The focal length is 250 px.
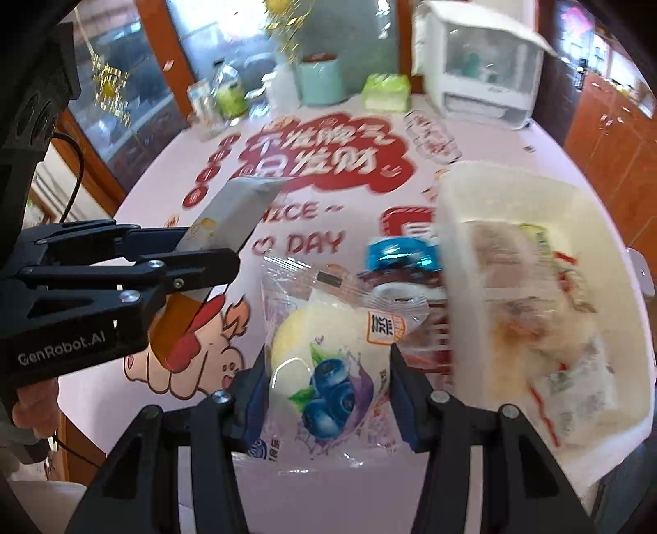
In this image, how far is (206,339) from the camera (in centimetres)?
25.9

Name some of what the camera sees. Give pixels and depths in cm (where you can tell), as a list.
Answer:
- bar [242,210]: 11.6 cm
- bun pack [325,370]: 8.9 cm
- bin [452,193]

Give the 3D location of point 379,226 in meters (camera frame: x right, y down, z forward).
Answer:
(0.062, -0.069, 0.300)

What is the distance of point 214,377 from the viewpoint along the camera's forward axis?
0.775 feet

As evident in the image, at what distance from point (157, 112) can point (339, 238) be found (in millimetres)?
1859

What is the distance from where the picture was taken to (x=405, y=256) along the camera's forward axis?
0.817 ft

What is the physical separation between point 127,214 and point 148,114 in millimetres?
1379

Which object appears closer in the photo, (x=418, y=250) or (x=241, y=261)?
(x=418, y=250)

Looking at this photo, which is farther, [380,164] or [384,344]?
[380,164]

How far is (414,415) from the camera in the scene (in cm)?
6.8

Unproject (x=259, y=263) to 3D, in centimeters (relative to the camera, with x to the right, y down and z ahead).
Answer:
(-8.5, -2.4, 29.8)

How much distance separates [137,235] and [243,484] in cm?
23.7

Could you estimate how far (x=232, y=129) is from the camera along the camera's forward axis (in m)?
0.531

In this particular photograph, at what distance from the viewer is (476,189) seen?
24.3 cm

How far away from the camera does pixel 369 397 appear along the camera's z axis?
0.089 metres

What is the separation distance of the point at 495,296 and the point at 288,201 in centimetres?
29.0

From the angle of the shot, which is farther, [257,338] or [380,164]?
[380,164]

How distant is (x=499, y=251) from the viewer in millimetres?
198
